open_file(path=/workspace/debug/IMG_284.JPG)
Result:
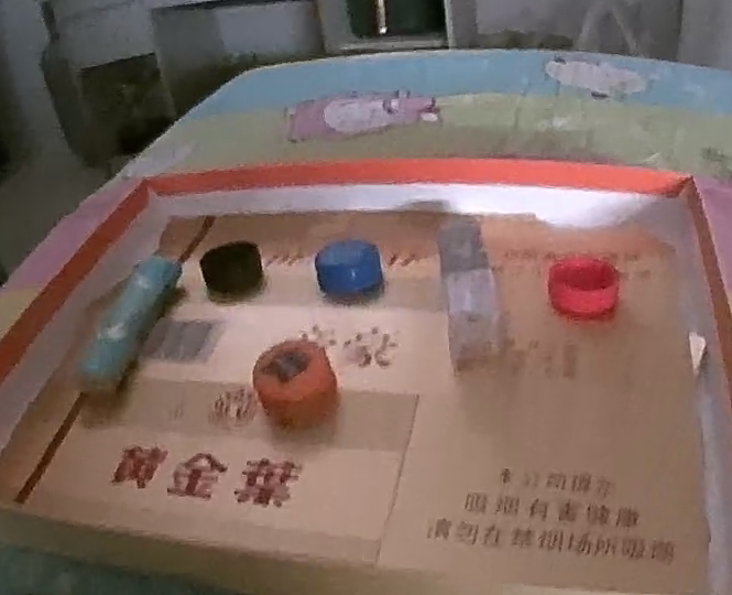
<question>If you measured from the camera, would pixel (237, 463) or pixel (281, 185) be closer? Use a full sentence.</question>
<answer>Out of pixel (237, 463) and pixel (281, 185), closest to the camera is pixel (237, 463).</answer>
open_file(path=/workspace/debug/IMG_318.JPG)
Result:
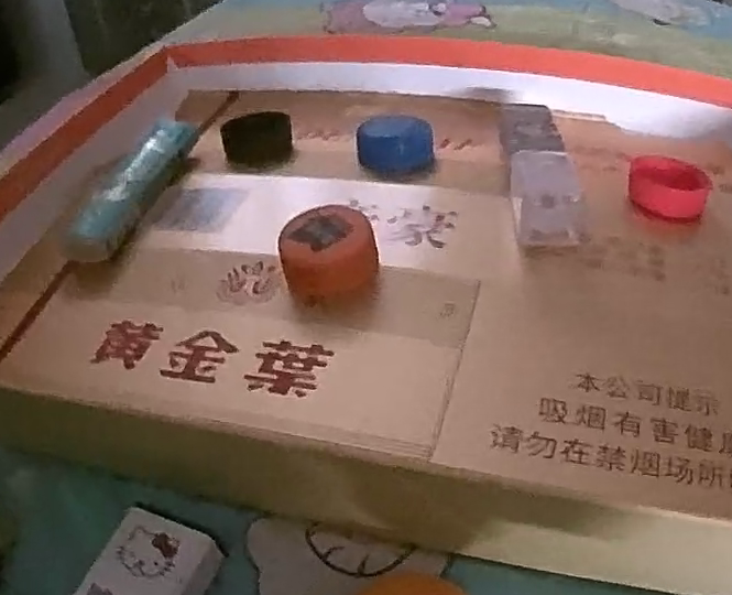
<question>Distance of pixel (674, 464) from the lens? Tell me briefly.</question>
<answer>The camera is separated from pixel (674, 464) by 0.152 meters.</answer>
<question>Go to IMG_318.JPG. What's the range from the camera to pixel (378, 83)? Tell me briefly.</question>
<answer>The image puts pixel (378, 83) at a depth of 0.317 meters.</answer>
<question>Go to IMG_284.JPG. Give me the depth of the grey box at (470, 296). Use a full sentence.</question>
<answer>Along the camera's viewing axis, the grey box at (470, 296) is 0.255 meters out.</answer>
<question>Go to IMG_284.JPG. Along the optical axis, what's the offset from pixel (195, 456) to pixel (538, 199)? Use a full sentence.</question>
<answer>How much farther pixel (538, 199) is than pixel (195, 456) from the camera: 0.090 meters.</answer>
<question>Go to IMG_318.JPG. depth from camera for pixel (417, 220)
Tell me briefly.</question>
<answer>The range from the camera to pixel (417, 220) is 0.232 meters.</answer>
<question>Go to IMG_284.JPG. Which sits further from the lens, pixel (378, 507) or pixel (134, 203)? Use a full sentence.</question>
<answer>Between pixel (134, 203) and pixel (378, 507), the greater distance from the camera belongs to pixel (134, 203).</answer>
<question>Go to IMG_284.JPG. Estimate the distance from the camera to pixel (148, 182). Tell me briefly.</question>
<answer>The camera sees pixel (148, 182) at a depth of 0.387 meters.</answer>
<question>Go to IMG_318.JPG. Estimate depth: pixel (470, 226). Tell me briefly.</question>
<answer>Looking through the camera, pixel (470, 226) is about 0.228 meters away.</answer>
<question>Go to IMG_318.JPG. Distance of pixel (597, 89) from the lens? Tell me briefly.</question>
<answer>The range from the camera to pixel (597, 89) is 0.284 meters.</answer>
